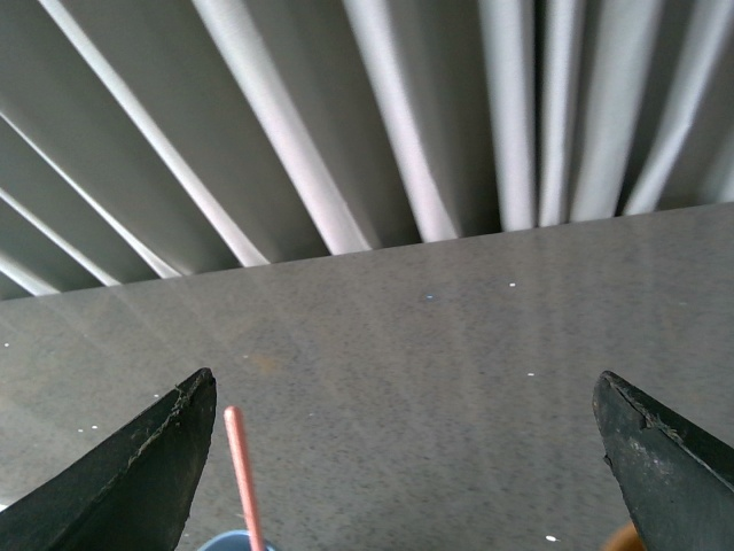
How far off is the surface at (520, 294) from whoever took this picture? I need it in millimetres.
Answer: about 487 millimetres
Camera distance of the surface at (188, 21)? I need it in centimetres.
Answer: about 43.8 centimetres
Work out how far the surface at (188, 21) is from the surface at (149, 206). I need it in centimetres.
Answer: about 25.7 centimetres
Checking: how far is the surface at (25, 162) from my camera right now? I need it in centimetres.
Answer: about 57.0 centimetres
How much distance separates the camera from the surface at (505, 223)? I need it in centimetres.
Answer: about 56.1 centimetres
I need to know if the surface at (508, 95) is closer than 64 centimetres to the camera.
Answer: yes
